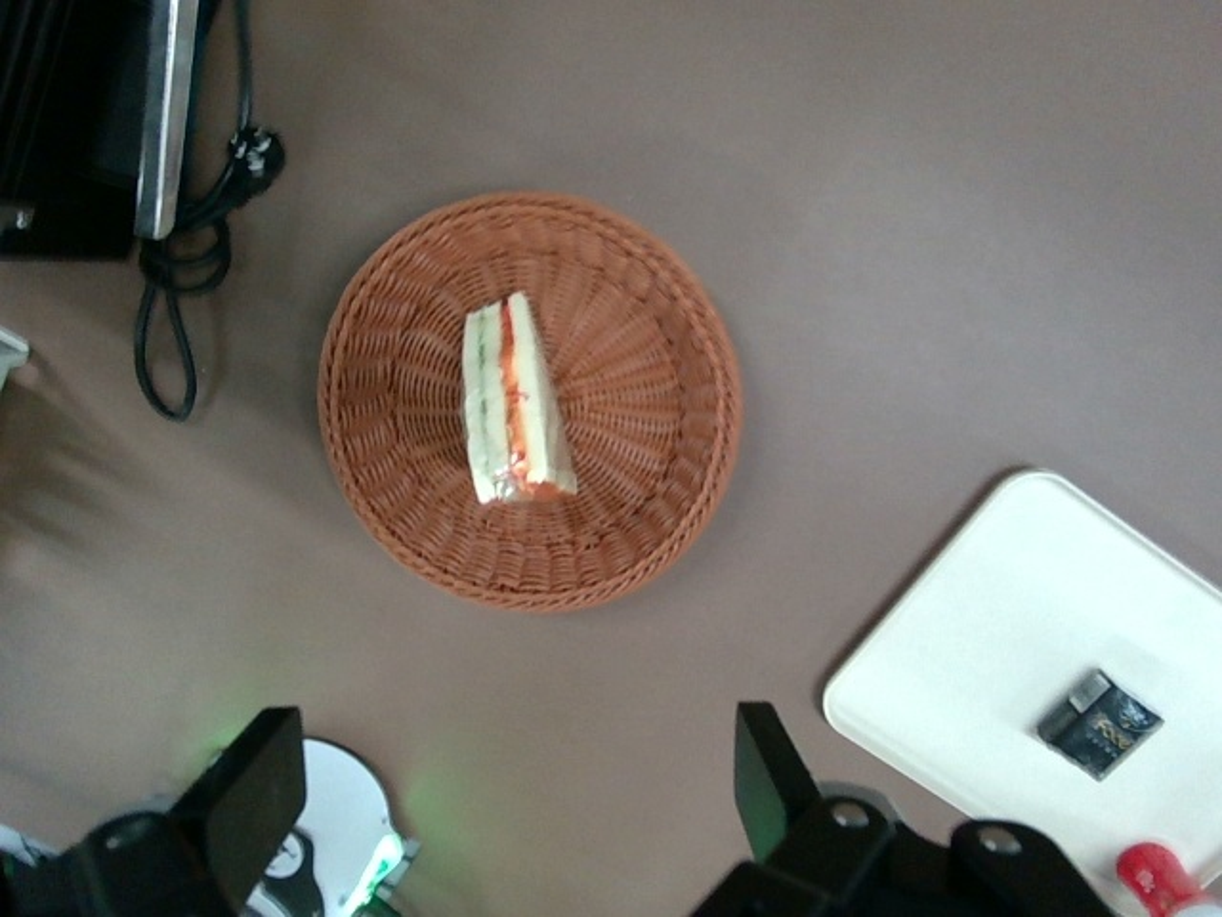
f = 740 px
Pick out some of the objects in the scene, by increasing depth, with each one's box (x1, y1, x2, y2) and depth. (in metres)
1. wrapped sandwich: [462, 292, 577, 504]; 0.457 m
2. wicker basket: [319, 193, 741, 613]; 0.534 m
3. small black packet: [1037, 671, 1163, 781]; 0.572 m
4. white tray: [823, 472, 1222, 915]; 0.574 m

